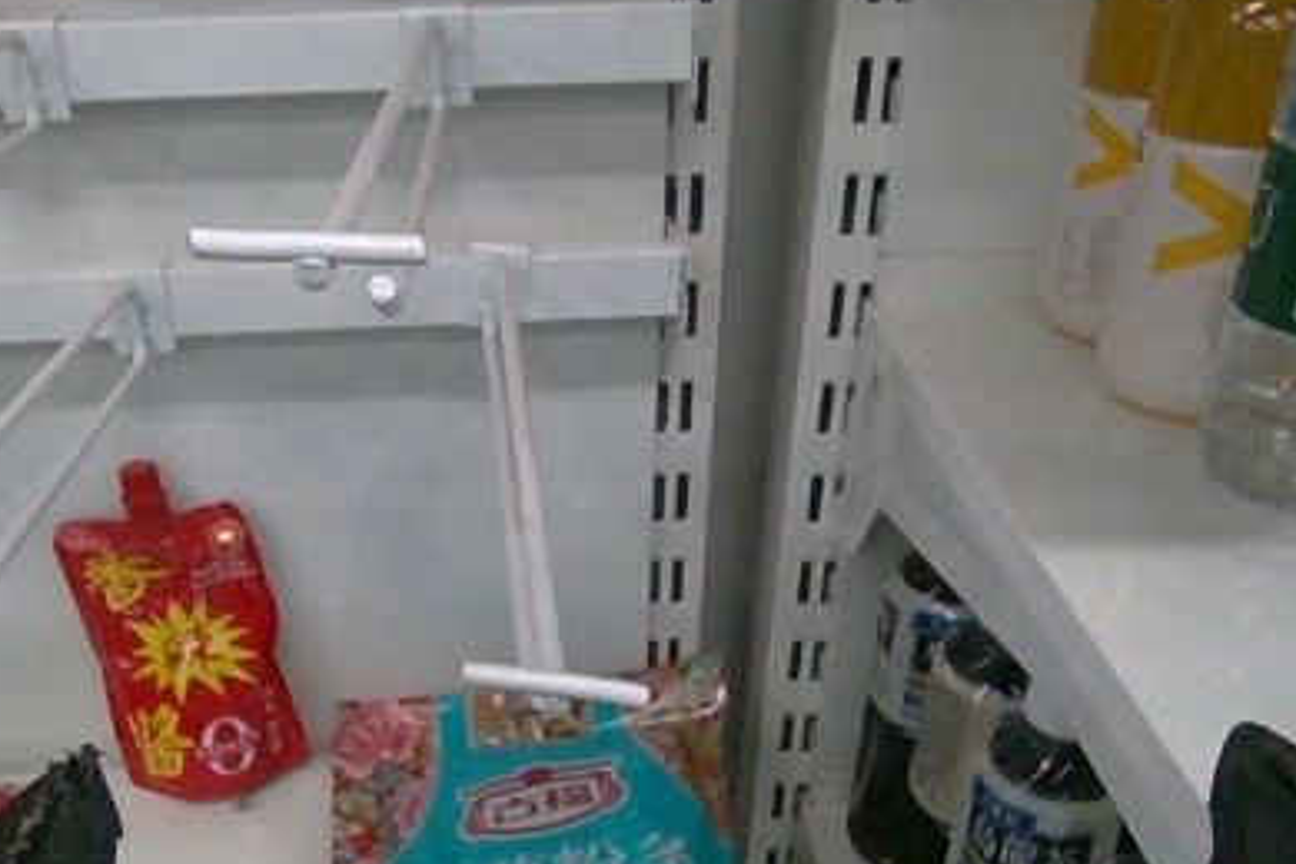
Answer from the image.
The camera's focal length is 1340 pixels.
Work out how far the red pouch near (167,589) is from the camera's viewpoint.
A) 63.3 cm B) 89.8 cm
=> A
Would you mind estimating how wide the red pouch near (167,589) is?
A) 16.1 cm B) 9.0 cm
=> B
